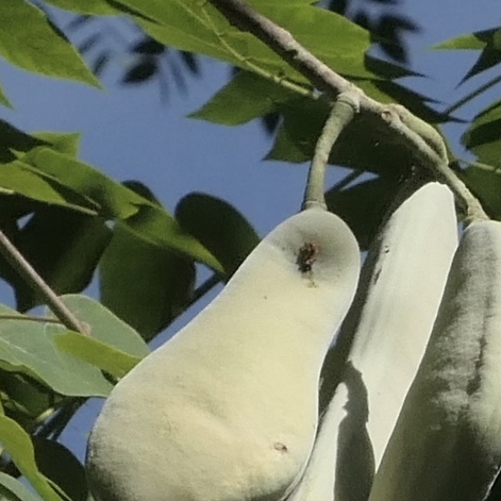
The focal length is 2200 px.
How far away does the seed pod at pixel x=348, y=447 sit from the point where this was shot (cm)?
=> 59.7 cm.
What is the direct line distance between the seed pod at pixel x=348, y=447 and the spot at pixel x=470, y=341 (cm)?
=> 4.8 cm.
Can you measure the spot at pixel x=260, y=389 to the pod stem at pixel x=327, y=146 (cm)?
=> 9.2 cm.
